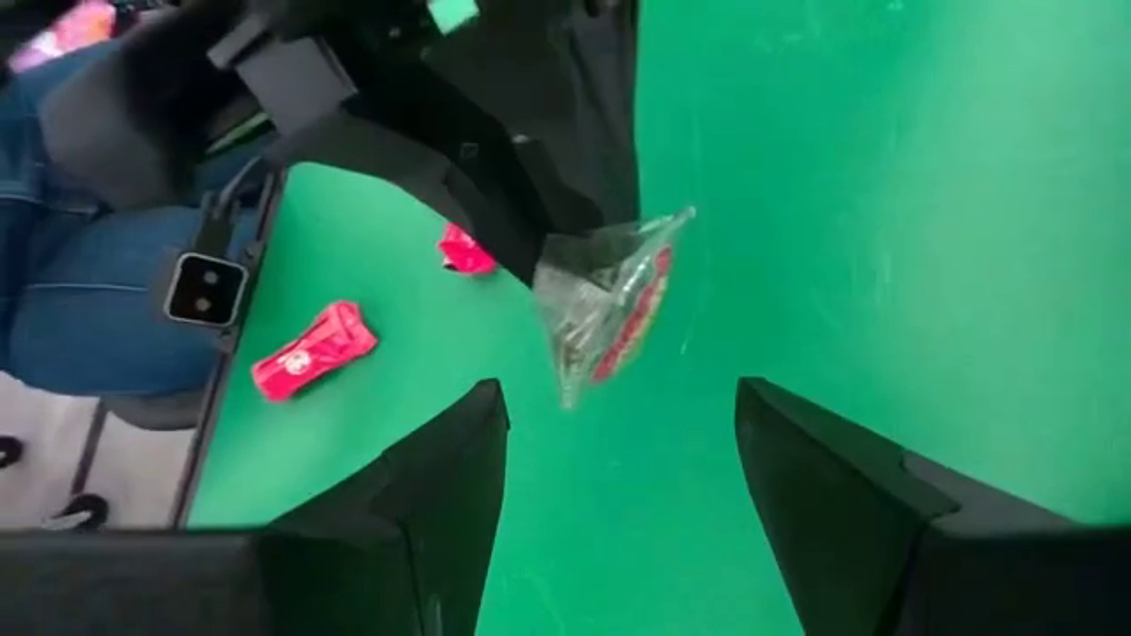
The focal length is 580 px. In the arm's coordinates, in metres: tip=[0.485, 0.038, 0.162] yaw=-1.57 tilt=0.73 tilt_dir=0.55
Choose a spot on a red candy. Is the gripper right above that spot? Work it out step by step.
Red candy: at (336, 341)
Spot straight below the gripper: (741, 441)
Offset right in the image ~ -0.222 m
Offset up in the image ~ 0.059 m
Image right, in the arm's axes = (cos(yaw), sin(yaw)) = (cos(-1.57), sin(-1.57)) = (0.001, -1.000)
Image up, in the arm's axes = (-sin(yaw), cos(yaw)) = (1.000, 0.001)
Move = offset right * image right + offset up * image up = -0.222 * (0.001, -1.000) + 0.059 * (1.000, 0.001) = (0.059, 0.222) m
Goal = tip + move = (0.485, 0.038) + (0.059, 0.222) = (0.544, 0.260) m
Length of the move = sqrt(0.059**2 + 0.222**2) = 0.230 m
Lined up (within 0.02 m)? 0.230 >= 0.02, so no
